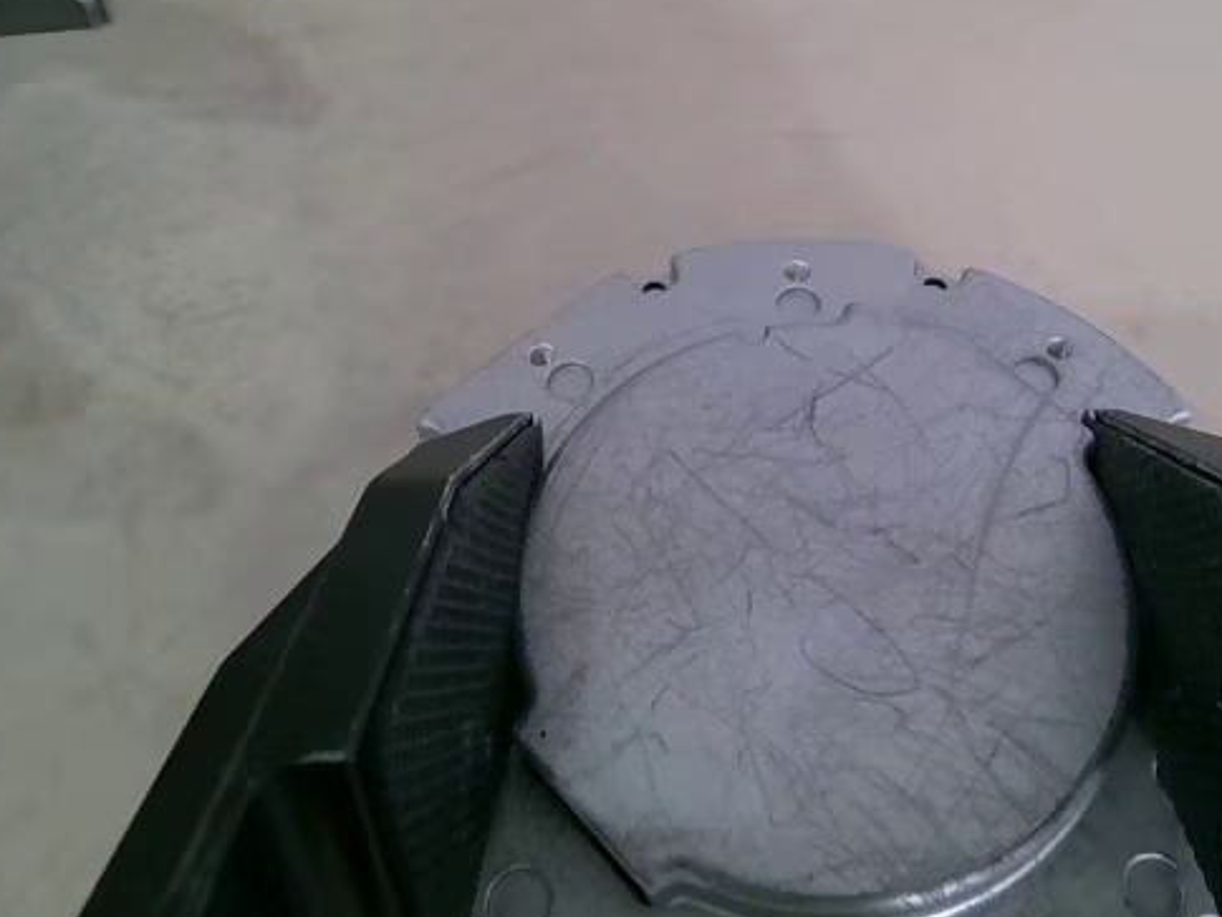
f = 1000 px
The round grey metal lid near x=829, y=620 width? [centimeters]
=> The round grey metal lid near x=829, y=620 has a width of 5.4 centimeters.
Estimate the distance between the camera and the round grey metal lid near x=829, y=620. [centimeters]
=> In this image, the depth of the round grey metal lid near x=829, y=620 is roughly 8.7 centimeters.
